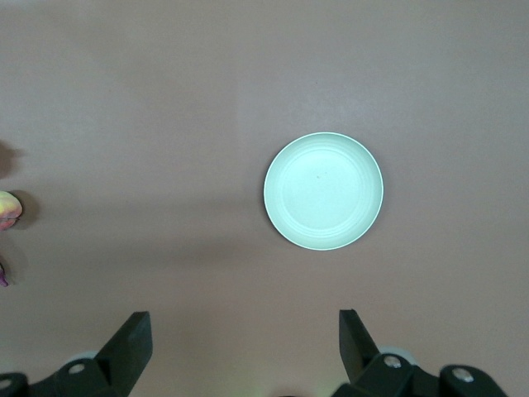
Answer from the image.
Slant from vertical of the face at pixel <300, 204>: 88 degrees
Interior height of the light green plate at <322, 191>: 1.4 centimetres
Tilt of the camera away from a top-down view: 9 degrees
